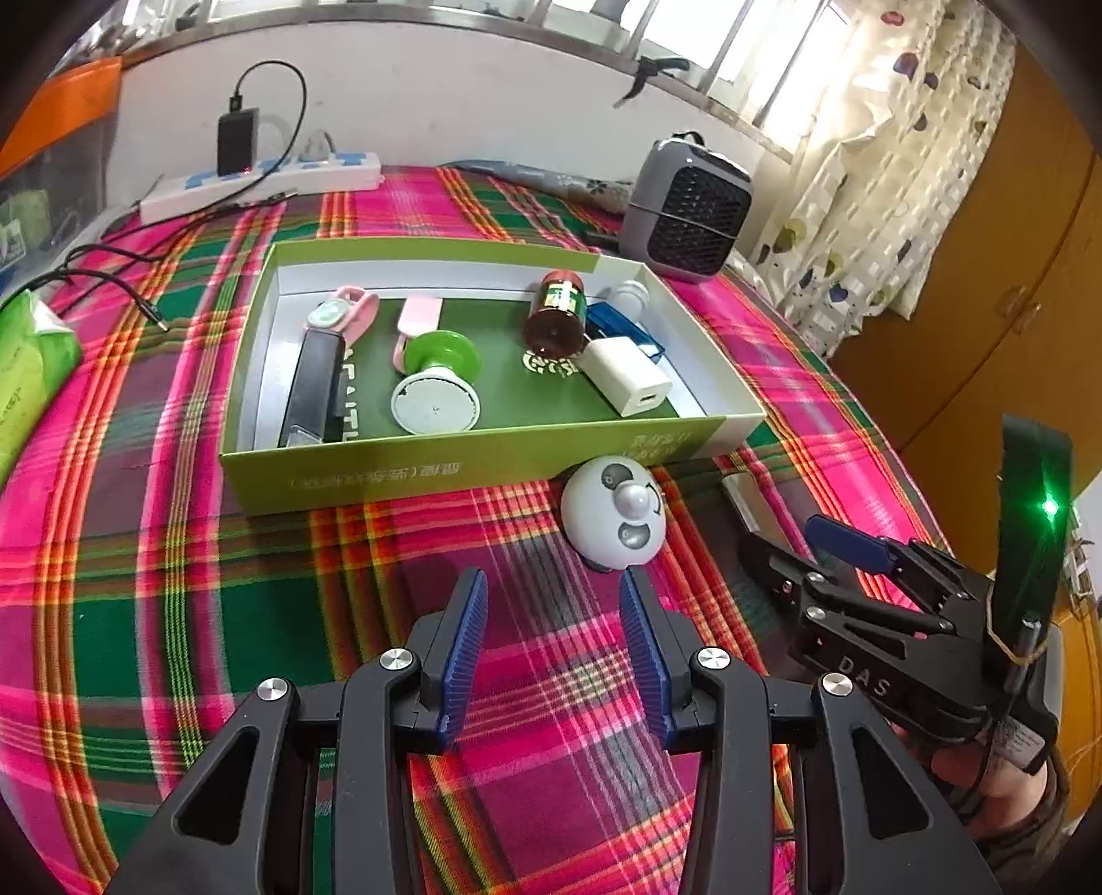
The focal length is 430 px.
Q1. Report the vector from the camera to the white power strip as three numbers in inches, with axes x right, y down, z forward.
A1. (-7.5, -11.0, 11.5)

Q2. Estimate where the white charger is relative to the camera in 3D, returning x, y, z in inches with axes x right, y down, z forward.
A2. (1.6, -1.6, 7.9)

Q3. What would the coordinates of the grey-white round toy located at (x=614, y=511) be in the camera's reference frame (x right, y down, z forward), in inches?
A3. (0.9, 0.6, 6.0)

